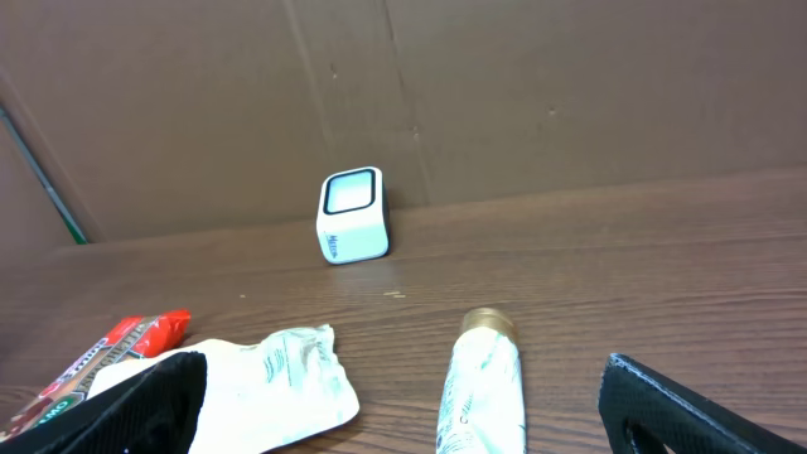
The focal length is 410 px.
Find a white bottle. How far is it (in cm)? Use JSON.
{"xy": [481, 421], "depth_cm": 24.0}
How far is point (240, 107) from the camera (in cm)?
67.7
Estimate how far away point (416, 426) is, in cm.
29.9
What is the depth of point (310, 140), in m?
0.67
